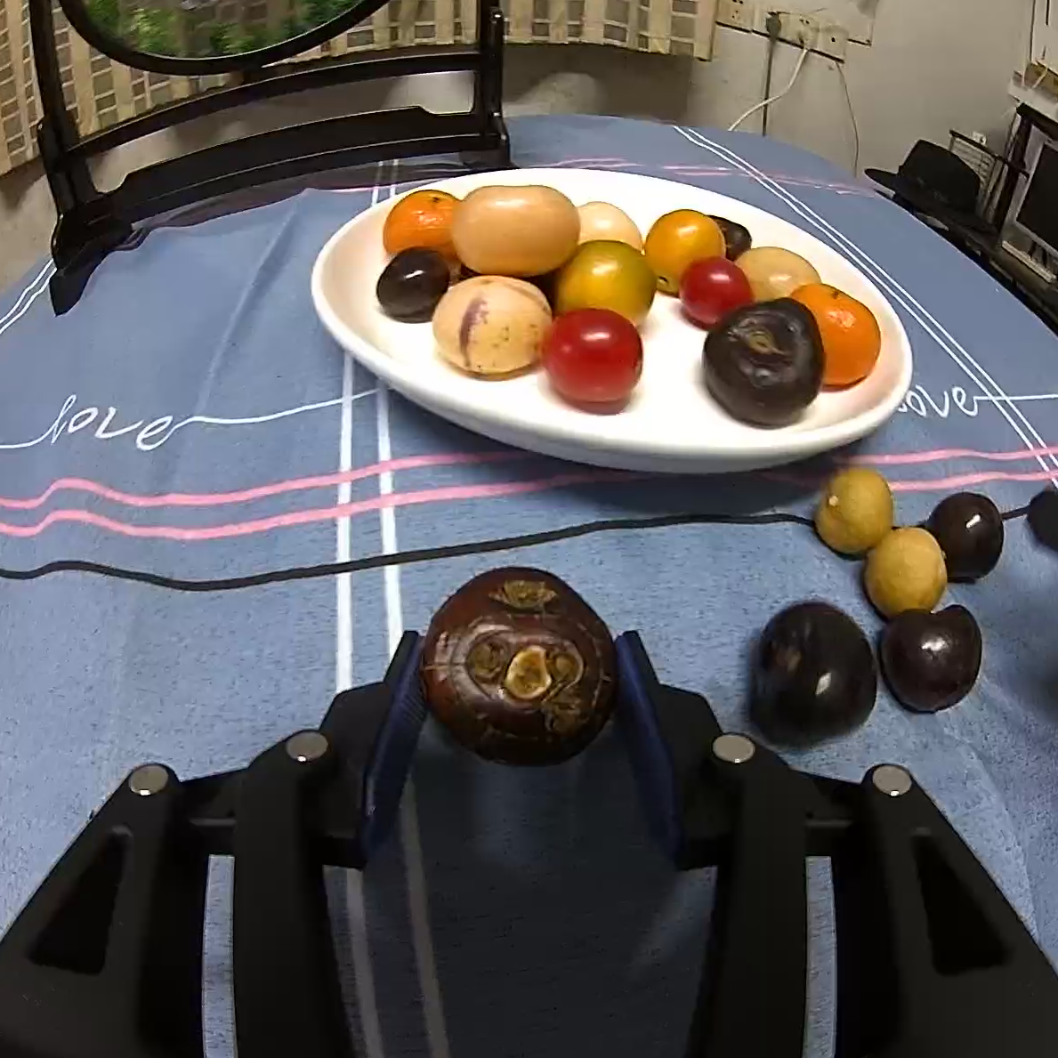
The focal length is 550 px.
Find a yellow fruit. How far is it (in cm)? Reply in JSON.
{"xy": [856, 507], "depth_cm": 13.9}
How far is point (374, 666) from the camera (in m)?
0.128
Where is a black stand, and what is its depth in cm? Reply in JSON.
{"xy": [95, 222], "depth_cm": 29.7}
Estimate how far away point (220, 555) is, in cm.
14.5
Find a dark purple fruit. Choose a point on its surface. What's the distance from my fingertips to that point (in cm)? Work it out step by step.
Where the fingertips would meet: pixel (516, 645), depth ≈ 13.1 cm
Dark purple fruit: pixel (520, 660), depth ≈ 10.4 cm
Ahead = object depth - fingertip depth = 10.4 - 13.1 = -2.7 cm
Right of the fingertips ≈ 0.1 cm
Down from the fingertips ≈ -0.4 cm
Total distance = √(ahead² + right² + down²) = √((-2.7)² + 0.1² + (-0.4)²) = 2.7 cm
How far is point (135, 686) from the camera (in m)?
0.115
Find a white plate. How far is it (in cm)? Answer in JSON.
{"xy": [668, 448], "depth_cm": 12.9}
